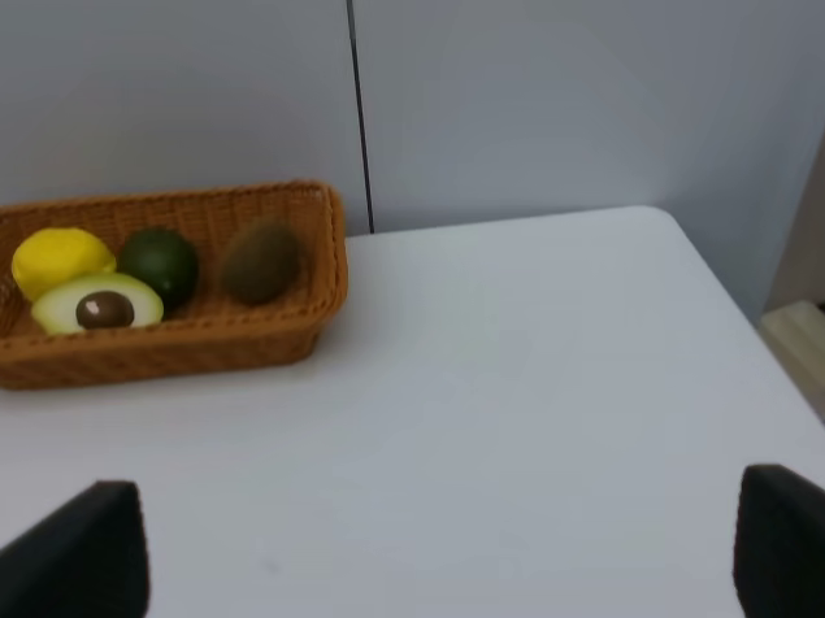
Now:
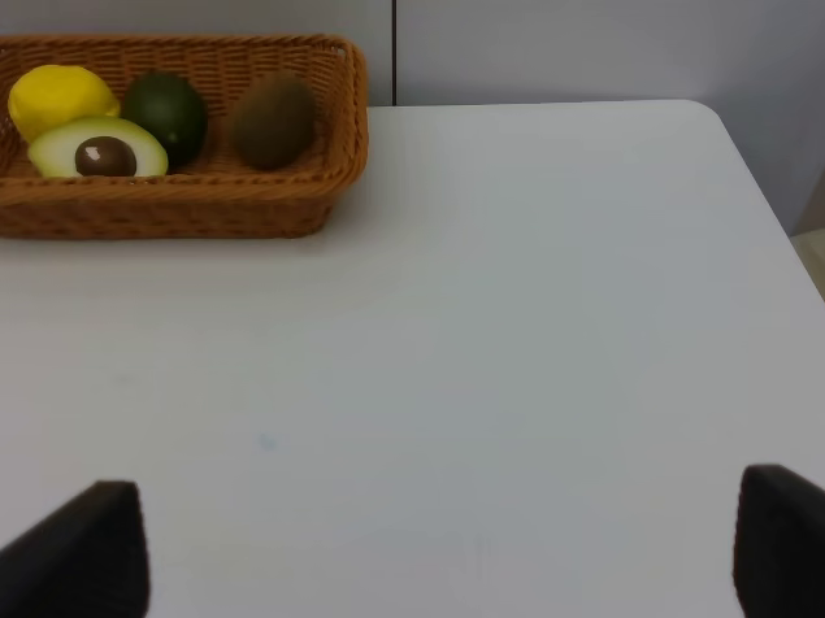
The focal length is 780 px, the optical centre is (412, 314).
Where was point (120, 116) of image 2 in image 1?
[116, 270]
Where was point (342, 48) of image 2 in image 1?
[319, 190]
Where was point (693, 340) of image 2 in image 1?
[670, 432]
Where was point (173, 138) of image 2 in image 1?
[167, 286]
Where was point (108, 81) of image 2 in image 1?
[104, 238]
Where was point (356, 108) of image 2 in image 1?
[335, 244]
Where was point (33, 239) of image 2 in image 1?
[38, 392]
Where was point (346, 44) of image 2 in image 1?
[322, 187]
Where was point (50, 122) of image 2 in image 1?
[51, 281]
